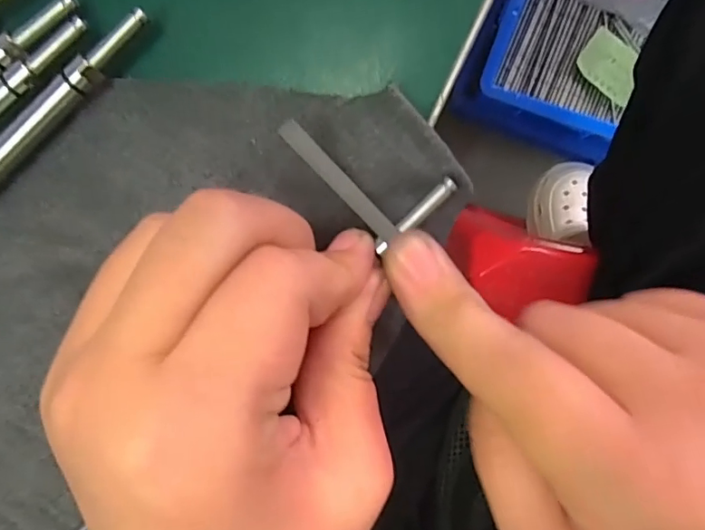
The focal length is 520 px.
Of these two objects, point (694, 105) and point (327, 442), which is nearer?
point (327, 442)

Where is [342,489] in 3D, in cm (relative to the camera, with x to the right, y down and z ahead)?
(-0.2, 5.0, 11.6)

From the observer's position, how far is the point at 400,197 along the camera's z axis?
0.463 ft

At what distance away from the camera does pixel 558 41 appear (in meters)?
0.674

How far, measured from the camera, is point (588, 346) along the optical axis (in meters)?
0.125

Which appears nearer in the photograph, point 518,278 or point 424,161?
point 424,161

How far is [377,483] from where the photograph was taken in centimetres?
12.2

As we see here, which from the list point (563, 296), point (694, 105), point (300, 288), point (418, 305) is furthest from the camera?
point (563, 296)

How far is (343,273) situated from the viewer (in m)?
0.121

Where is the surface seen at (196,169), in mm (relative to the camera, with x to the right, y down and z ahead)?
(-44, -27, 145)

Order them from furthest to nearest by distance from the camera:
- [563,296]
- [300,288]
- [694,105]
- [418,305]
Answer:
[563,296]
[694,105]
[418,305]
[300,288]

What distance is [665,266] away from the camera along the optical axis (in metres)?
0.359

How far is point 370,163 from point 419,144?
0.013 m

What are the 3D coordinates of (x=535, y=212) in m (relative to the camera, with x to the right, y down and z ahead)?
(0.237, -0.068, 0.679)

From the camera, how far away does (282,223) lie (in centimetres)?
11.6

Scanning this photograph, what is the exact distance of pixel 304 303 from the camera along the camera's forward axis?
0.105m

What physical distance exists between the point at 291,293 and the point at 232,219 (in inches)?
0.75

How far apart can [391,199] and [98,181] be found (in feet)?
0.275

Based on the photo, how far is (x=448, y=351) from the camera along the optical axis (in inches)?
4.99

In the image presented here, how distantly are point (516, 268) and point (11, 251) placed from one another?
0.375 meters

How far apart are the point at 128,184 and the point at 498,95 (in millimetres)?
585

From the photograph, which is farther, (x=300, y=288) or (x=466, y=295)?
(x=466, y=295)

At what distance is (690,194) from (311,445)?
13.23 inches
